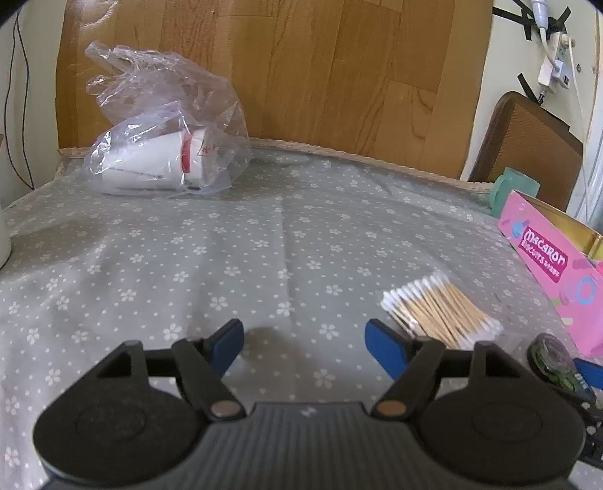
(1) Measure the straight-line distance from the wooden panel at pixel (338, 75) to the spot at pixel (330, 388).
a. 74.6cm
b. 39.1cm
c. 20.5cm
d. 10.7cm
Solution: b
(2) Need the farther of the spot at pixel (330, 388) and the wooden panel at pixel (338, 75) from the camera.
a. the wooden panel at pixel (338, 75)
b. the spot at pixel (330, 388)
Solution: a
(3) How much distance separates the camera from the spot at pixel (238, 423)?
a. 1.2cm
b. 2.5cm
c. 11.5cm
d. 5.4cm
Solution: d
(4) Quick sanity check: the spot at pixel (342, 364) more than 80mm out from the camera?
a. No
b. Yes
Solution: b
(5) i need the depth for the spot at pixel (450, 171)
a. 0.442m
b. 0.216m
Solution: a
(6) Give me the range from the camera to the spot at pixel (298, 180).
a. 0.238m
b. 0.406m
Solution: b
